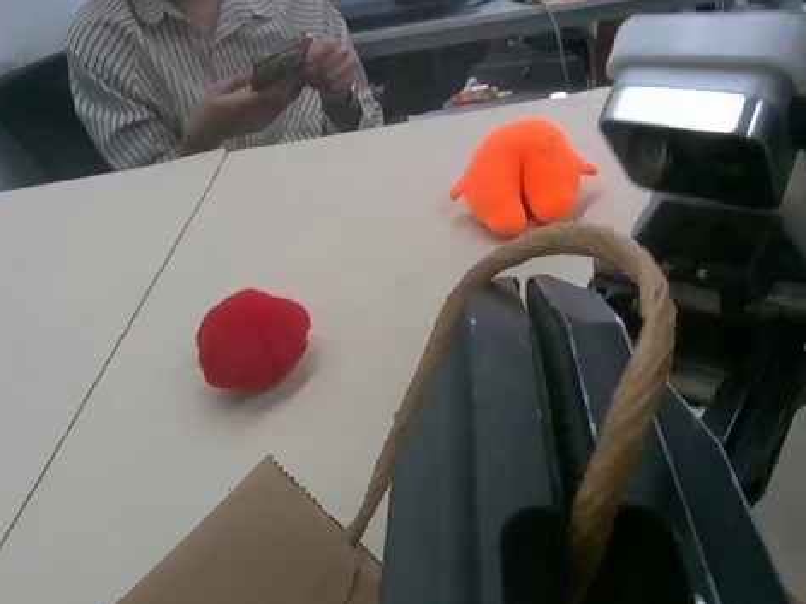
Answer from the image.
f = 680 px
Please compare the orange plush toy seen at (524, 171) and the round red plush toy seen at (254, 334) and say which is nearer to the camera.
The round red plush toy.
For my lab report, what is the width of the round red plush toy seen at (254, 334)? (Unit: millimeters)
60 millimeters.
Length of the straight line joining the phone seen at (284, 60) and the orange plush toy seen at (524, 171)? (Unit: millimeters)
458 millimeters.
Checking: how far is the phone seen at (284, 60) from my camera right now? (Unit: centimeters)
83.4 centimeters.
